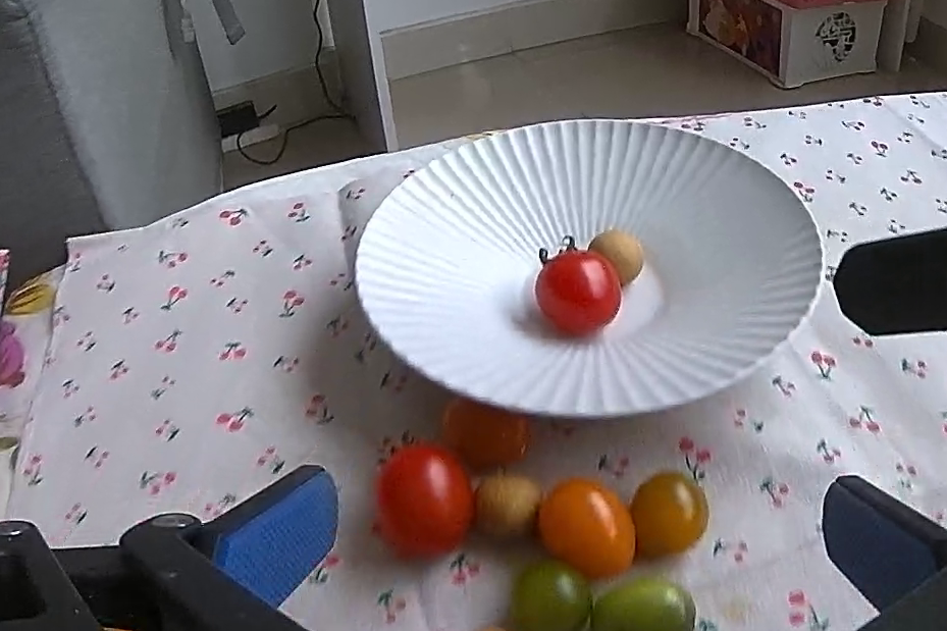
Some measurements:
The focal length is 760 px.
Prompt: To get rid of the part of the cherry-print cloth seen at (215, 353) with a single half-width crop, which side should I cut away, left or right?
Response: left

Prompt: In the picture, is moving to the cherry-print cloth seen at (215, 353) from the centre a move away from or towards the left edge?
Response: towards

